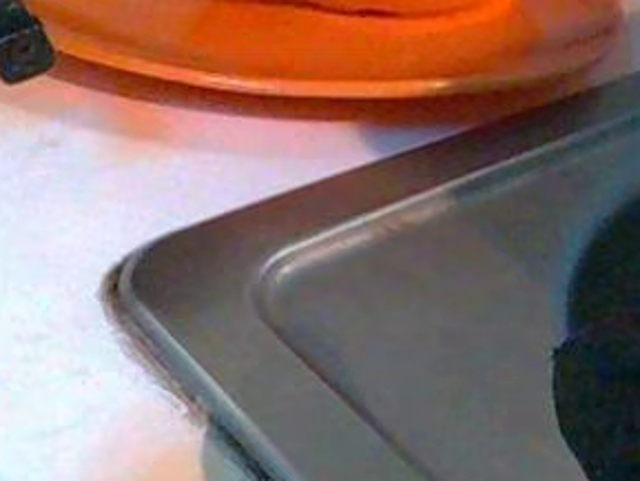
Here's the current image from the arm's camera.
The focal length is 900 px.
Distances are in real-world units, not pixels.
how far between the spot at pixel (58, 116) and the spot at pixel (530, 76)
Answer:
approx. 13 cm
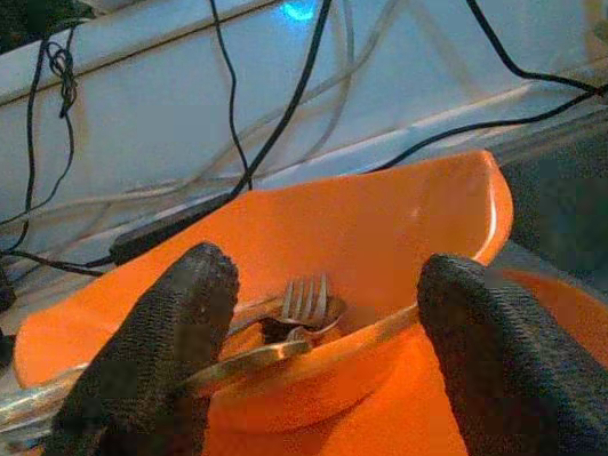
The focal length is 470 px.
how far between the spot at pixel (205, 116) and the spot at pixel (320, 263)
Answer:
approx. 27 cm
